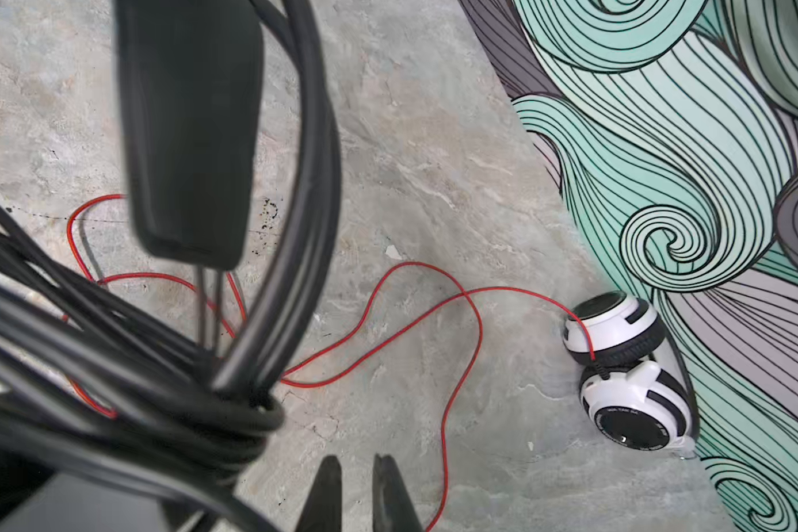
- the white-and-black headset less than 20 centimeters from the end effector fingertips
Return a boolean.
= false
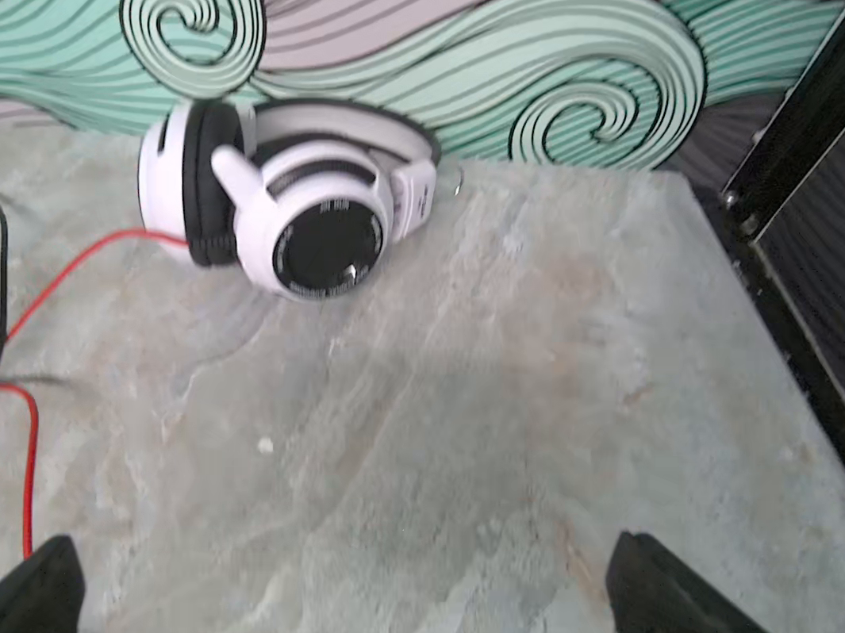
- the white-and-black headset less than 10 centimeters from the end effector fingertips
Return a boolean.
= false
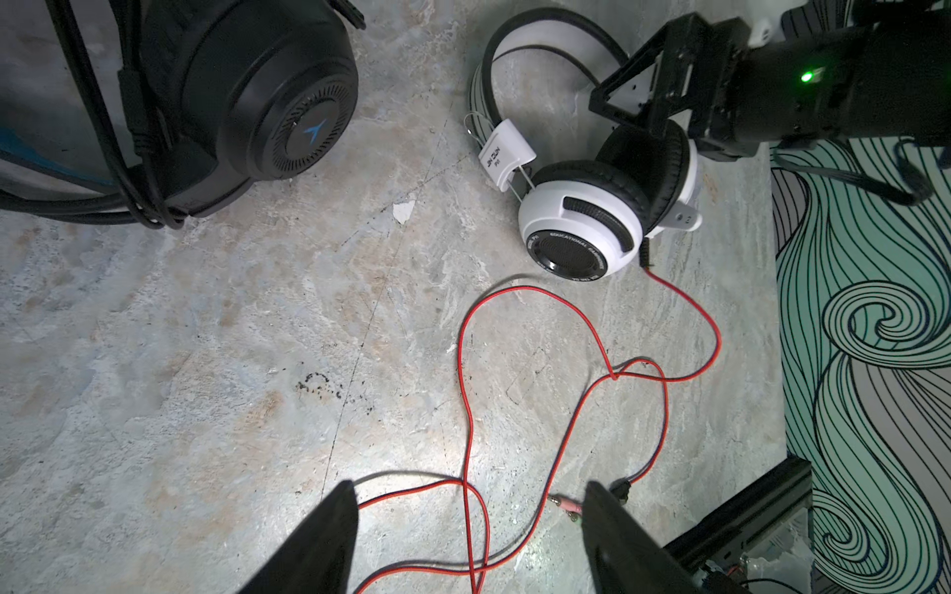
- the white-and-black headset less than 10 centimeters from the end effector fingertips
Return a boolean.
= false
